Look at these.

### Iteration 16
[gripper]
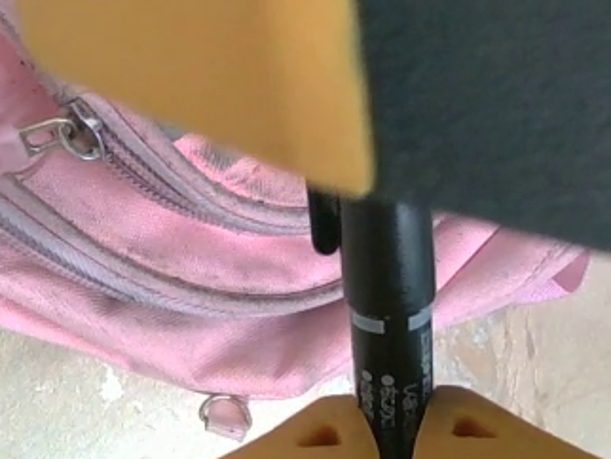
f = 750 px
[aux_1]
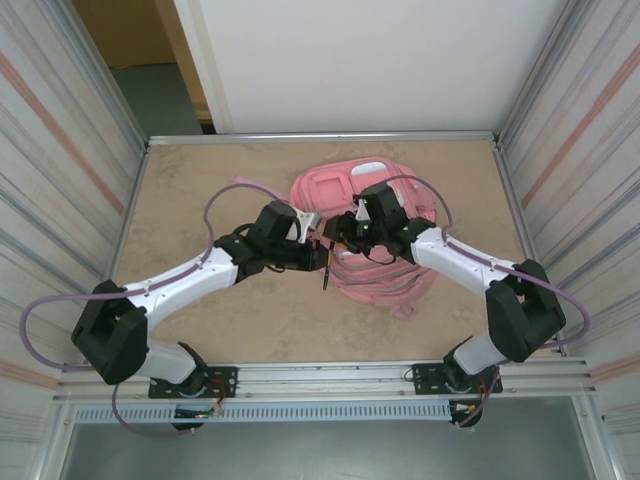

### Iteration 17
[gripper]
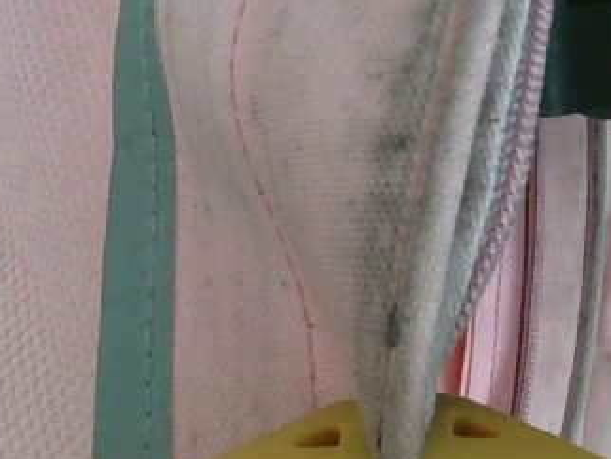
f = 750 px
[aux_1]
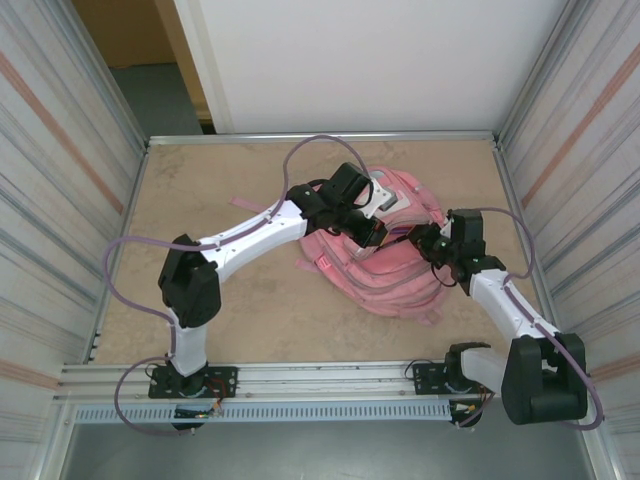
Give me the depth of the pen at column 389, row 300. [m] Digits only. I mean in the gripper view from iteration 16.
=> 0.081
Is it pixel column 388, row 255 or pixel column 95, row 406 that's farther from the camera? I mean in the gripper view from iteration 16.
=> pixel column 95, row 406
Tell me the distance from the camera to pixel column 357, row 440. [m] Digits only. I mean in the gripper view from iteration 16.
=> 0.081
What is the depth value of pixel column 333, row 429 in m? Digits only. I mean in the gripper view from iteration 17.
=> 0.084
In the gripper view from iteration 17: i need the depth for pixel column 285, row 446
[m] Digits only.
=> 0.081
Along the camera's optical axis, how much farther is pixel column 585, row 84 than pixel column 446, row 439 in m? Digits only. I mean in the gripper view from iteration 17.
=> 0.045
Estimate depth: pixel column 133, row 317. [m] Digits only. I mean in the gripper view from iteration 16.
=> 0.193
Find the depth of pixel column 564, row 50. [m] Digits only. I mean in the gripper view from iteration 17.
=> 0.124
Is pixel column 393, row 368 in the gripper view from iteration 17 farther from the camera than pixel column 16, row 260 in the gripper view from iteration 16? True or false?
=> False.
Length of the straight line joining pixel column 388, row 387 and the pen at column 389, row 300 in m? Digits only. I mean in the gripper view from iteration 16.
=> 0.010
